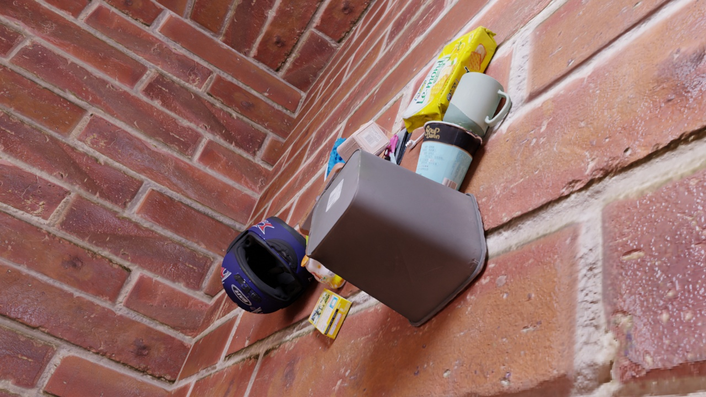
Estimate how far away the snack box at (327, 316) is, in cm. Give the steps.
Endpoints: (339, 295), (320, 332)
Actual size ≈ 9.5 cm
Apparent size = √((339 - 320)² + (332 - 295)²) = 42 px
Focal length ≈ 510 px
Distance = focal length × actual size / apparent size = 510 × 9.5 / 42 = 115.4 cm
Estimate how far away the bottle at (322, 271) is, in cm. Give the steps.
Endpoints: (302, 259), (342, 286)
Actual size ≈ 11.3 cm
Apparent size = √((342 - 302)² + (286 - 259)²) = 48 px
Distance = focal length × actual size / apparent size = 510 × 11.3 / 48 = 120.1 cm
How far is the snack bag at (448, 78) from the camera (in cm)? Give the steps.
Endpoints: (491, 30), (406, 128)
Actual size ≈ 28.4 cm
Apparent size = √((491 - 406)² + (128 - 30)²) = 130 px
Distance = focal length × actual size / apparent size = 510 × 28.4 / 130 = 111.4 cm
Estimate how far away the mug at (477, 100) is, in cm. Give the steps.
Endpoints: (492, 77), (468, 130)
Actual size ≈ 10.7 cm
Apparent size = √((492 - 468)² + (130 - 77)²) = 58 px
Distance = focal length × actual size / apparent size = 510 × 10.7 / 58 = 94.1 cm
